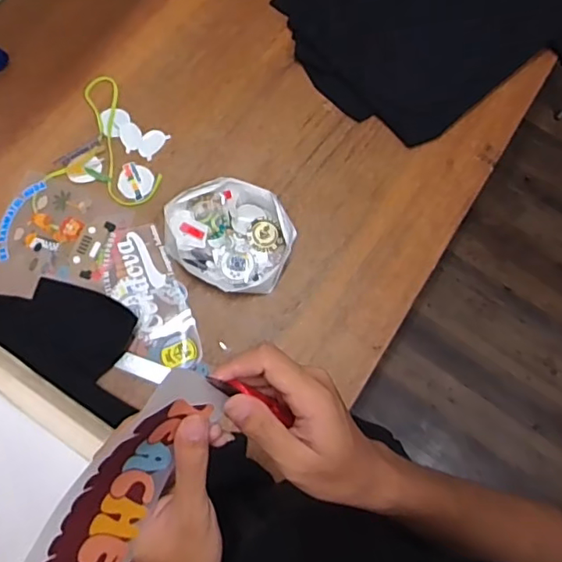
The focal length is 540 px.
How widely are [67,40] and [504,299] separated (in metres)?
1.418

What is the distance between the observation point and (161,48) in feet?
3.092

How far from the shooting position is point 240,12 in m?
0.973

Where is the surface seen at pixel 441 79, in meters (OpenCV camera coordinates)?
(0.262, -0.331, 0.884)

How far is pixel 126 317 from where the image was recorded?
0.801 metres

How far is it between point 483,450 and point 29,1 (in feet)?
5.181

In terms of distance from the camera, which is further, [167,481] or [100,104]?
[100,104]

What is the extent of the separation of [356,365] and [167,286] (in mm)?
310

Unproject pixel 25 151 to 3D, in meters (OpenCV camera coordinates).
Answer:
(-0.426, -0.216, 0.872)

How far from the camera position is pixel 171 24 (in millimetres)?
958

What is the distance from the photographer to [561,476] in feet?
5.324

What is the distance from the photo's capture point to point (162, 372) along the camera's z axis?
0.804 metres

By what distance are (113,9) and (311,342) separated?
0.701m

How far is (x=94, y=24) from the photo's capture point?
94.8cm

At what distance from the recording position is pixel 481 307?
1.710 meters

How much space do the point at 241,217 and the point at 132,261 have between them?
7.30 inches

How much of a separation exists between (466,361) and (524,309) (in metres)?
0.256

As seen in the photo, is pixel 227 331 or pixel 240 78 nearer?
pixel 227 331

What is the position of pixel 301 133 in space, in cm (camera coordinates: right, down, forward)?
(3.5, -25.2, 91.7)

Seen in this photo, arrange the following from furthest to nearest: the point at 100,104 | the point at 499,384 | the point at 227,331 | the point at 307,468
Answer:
the point at 499,384 → the point at 100,104 → the point at 227,331 → the point at 307,468

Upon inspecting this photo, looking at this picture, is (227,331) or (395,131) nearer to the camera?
(227,331)

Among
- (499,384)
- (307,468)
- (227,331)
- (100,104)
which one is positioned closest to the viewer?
(307,468)

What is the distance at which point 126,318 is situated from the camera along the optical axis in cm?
80.0
